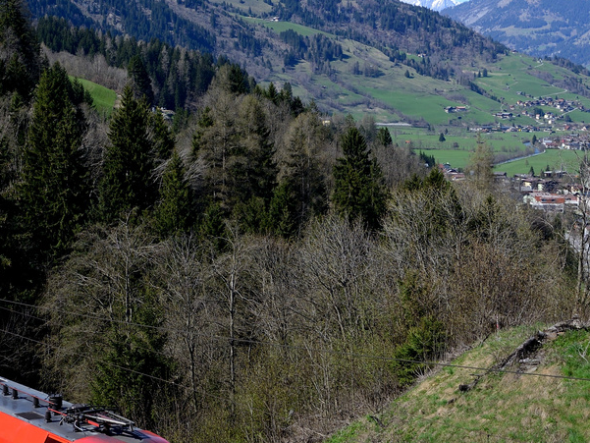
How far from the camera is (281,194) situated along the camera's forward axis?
60613 mm

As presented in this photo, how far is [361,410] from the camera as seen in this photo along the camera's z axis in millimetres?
29884

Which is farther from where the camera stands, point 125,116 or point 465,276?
point 125,116

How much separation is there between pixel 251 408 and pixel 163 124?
36.6 m

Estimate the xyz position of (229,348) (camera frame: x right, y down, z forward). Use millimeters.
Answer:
(-3259, 6047, 42778)

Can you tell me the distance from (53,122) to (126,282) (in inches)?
721

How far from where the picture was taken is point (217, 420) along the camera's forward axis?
37755 millimetres

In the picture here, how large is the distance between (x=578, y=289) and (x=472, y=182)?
119 ft

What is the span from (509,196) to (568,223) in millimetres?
13528

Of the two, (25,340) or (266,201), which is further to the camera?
(266,201)

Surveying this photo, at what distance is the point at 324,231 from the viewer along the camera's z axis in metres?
52.9

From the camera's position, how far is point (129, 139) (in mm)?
59783

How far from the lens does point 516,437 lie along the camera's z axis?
22620mm

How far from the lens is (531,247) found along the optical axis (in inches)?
2082

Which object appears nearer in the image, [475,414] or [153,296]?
[475,414]

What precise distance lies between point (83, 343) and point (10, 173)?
19925 mm

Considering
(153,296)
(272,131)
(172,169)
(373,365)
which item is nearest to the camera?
(373,365)

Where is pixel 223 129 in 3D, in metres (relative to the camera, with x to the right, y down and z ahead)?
(-5.29, -6.69, 63.95)

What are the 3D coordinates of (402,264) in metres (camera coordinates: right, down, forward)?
(5.50, 2.25, 48.99)

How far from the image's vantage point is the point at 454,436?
78.1 ft

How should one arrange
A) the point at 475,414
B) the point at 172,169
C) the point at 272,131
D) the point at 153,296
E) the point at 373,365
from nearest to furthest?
the point at 475,414, the point at 373,365, the point at 153,296, the point at 172,169, the point at 272,131

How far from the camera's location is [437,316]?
34.7 meters

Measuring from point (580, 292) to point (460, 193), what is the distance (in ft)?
100
